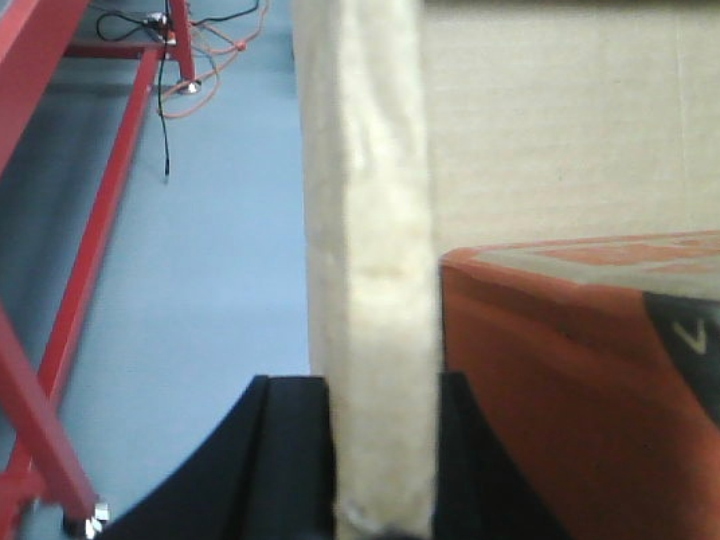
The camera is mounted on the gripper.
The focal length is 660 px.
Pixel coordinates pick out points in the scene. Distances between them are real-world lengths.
The vector from point (447, 528) to point (403, 426) has a length of 1.6 centimetres.
The camera's distance to the orange-red carton @ (578, 405) comes out to 16.2 centimetres.
Of point (515, 511) and point (345, 8), the one sitting further away is point (345, 8).
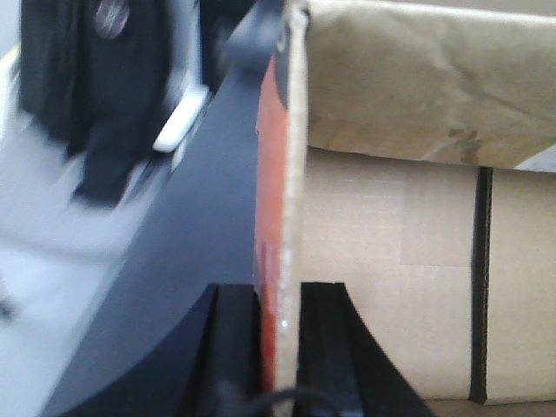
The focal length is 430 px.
The vector from the cardboard wall @ (292, 175) to point (404, 303) has a length of 23.7 centimetres.
The camera's distance to the cardboard wall @ (292, 175) comes out to 8.7 centimetres.
Of point (466, 58) and point (247, 381), the one sitting further away is point (466, 58).
